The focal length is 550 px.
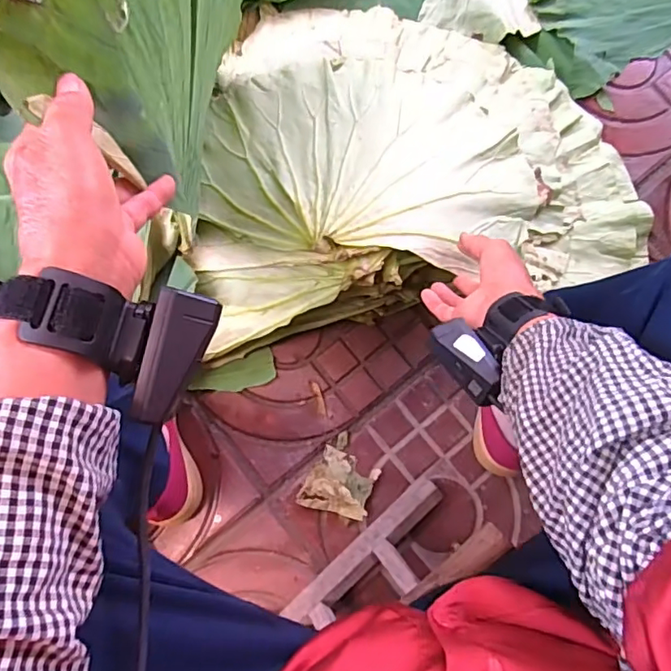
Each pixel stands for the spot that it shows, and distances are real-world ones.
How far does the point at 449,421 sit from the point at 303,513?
0.22m

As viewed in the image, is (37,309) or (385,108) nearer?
(37,309)

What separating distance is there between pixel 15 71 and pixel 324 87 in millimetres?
468

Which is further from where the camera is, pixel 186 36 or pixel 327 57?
pixel 327 57

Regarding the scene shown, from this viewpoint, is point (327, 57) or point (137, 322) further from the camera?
point (327, 57)

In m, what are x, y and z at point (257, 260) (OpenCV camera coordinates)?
(-0.092, -0.089, 0.658)

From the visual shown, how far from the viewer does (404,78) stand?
2.316ft

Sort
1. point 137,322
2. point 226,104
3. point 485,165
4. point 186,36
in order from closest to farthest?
point 137,322
point 186,36
point 485,165
point 226,104

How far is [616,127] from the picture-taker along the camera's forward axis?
2.485ft

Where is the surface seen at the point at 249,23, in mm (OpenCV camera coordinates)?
(-119, -436, 771)

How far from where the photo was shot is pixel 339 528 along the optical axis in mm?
694

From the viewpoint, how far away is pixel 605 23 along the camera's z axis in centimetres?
74.8

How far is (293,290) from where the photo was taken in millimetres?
620

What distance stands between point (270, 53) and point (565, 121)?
405 millimetres

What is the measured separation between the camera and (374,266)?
0.58m

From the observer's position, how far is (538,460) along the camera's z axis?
33.1 centimetres

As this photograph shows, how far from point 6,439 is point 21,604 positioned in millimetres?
63

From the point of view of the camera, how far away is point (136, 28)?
1.144ft

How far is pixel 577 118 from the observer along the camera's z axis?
0.73 metres

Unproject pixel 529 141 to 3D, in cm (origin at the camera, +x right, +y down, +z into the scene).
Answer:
(24.8, -24.7, 69.8)

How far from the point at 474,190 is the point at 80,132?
1.529 ft

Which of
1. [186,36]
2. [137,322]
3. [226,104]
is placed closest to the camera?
[137,322]

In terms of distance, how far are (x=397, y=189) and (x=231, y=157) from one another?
0.731ft
